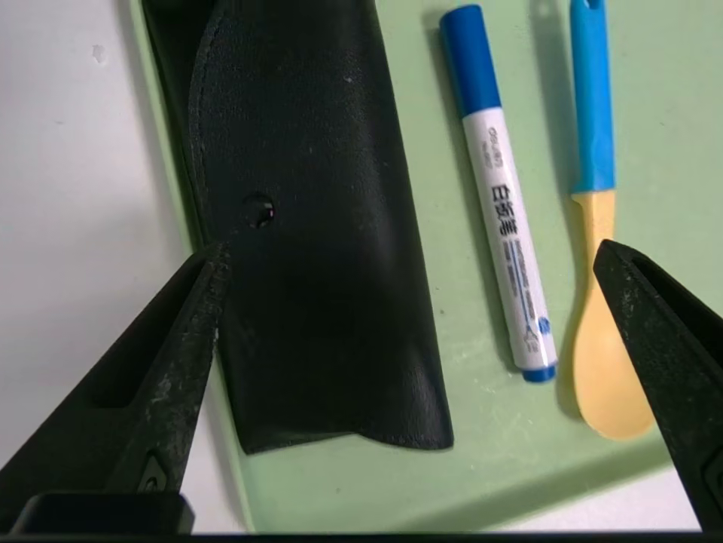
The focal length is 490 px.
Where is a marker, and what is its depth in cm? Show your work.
Location: (460, 25)
Edges: (480, 199), (519, 190)
Span in pixels = sqrt((519 - 480)**2 + (199 - 190)**2) = 40 px
Physical span ~ 1.6 cm
Depth = focal length * physical span / span in pixels = 490 * 1.6 / 40 = 19.6 cm
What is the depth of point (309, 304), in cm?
15.1
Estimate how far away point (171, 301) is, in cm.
9.4
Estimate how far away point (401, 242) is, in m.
0.15
